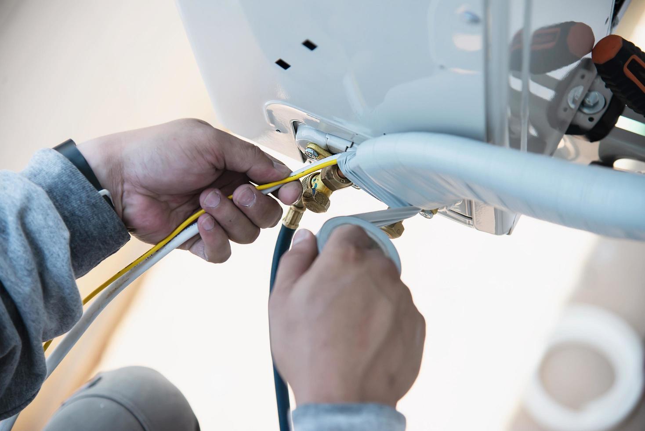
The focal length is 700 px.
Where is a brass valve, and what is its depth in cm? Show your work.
Position in the image: (322, 188)
Edge pixels: (305, 206), (340, 170)
Apparent size = √((340 - 305)² + (206 - 170)²) = 50 px
Physical size ≈ 3.2 cm
Distance from the camera = focal length × physical size / apparent size = 700 × 3.2 / 50 = 44.8 cm
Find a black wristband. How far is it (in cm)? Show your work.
Position in the image: (81, 164)
Edge pixels: (63, 142), (114, 207)
Apparent size = √((114 - 63)² + (207 - 142)²) = 83 px
Physical size ≈ 5.6 cm
Distance from the camera = focal length × physical size / apparent size = 700 × 5.6 / 83 = 47.2 cm
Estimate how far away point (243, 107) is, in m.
0.464
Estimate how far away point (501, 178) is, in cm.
32.2
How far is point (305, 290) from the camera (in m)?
0.329
